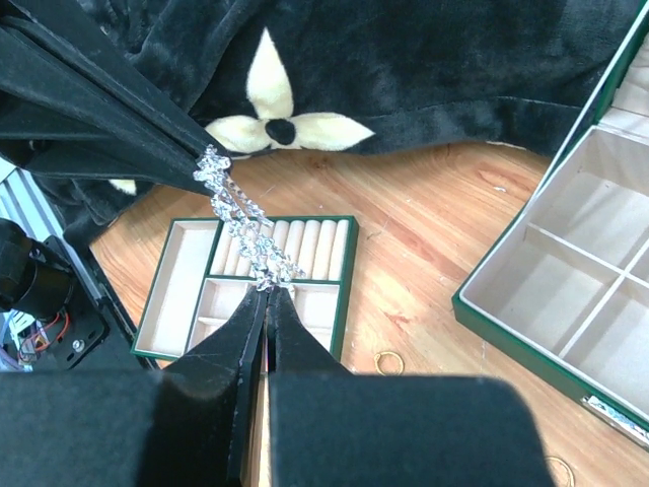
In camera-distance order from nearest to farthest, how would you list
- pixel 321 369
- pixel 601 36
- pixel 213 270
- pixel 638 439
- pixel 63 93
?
pixel 321 369 < pixel 63 93 < pixel 638 439 < pixel 601 36 < pixel 213 270

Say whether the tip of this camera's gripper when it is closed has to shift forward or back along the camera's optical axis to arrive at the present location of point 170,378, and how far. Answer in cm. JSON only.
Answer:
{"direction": "back", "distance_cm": 10.9}

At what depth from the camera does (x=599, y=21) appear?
30.7cm

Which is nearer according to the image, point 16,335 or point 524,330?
point 524,330

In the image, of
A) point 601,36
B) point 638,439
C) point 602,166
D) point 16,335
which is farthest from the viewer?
point 16,335

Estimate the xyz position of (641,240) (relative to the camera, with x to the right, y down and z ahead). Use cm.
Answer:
(23.6, -0.2, 34.6)

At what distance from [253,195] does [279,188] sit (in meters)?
0.033

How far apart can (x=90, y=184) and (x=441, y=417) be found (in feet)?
1.649

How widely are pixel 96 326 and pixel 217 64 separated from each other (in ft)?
1.062

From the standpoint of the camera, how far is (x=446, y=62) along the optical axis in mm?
343

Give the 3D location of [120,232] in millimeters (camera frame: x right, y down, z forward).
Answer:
(-265, -14, 542)

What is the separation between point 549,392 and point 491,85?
0.238 meters

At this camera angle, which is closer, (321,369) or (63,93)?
(321,369)

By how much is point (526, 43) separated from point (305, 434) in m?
0.361

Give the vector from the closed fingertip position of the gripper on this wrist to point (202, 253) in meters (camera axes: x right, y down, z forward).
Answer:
(-0.118, -0.008, 0.330)

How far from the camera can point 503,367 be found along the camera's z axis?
34.4cm

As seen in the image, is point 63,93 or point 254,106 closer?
point 63,93

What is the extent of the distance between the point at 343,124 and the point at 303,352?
12.75 inches

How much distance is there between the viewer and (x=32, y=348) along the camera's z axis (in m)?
0.500

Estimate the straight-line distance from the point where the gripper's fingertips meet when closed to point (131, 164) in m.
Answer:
0.070

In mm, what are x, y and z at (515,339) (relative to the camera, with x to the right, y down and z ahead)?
(125, 63, 297)

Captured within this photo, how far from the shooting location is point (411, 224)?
418 millimetres

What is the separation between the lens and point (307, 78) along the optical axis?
1.201 feet

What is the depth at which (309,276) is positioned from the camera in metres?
0.409

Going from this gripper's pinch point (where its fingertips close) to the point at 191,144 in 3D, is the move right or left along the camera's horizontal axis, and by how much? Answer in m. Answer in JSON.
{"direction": "left", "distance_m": 0.024}

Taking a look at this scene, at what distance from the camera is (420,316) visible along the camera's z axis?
1.246 feet

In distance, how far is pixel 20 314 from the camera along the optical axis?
1.757 ft
